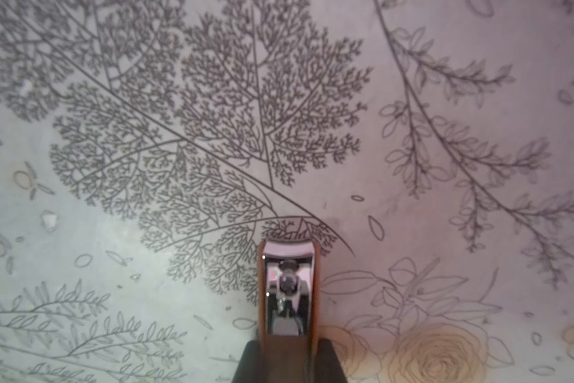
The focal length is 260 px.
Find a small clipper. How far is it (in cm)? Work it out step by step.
Position in the image: (287, 260)
Opposite edges: (260, 342), (316, 342)
Span in pixels = 316 − 260 = 56 px
Physical span ≈ 1.8 cm
Depth = focal length × physical span ÷ span in pixels = 260 × 1.8 ÷ 56 = 8.4 cm
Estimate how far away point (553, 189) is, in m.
0.078
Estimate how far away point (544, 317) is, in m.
0.091
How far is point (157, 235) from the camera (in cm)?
8.8
